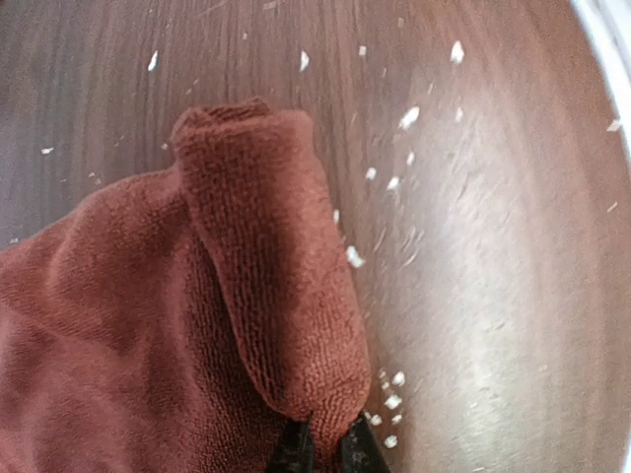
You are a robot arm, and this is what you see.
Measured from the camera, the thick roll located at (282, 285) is 8.8 centimetres away.
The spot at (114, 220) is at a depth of 10.5 centimetres.
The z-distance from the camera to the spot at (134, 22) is 11.2 centimetres.
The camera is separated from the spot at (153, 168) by 10.7 centimetres.
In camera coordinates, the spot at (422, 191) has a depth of 9.6 centimetres.
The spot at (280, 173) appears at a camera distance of 9.3 centimetres.
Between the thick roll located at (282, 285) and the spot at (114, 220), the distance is 7.0 centimetres.
